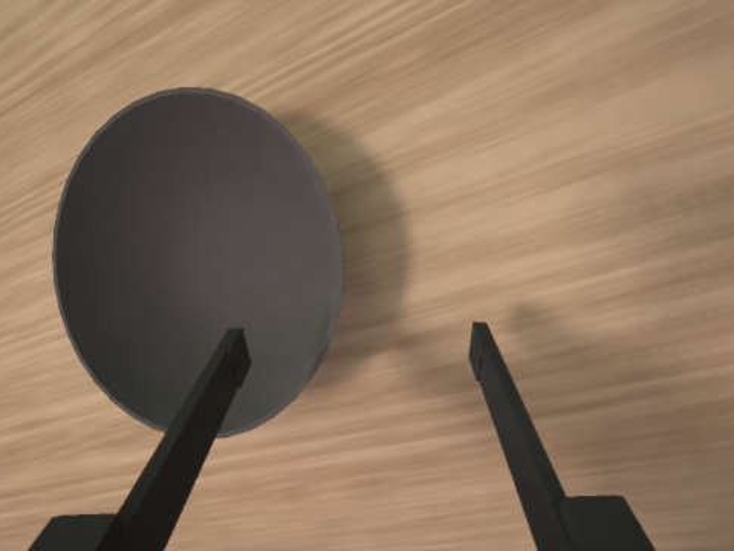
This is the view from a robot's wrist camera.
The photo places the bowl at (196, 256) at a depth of 25.6 centimetres.
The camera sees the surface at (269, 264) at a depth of 23.8 centimetres.
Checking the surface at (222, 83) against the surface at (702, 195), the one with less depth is the surface at (702, 195).
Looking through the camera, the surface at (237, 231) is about 24.4 centimetres away.
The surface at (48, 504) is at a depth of 32.3 centimetres.
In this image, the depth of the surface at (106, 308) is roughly 23.6 centimetres.
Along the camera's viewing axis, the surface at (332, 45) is 22.1 centimetres out.
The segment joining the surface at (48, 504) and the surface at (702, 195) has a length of 52.6 centimetres.
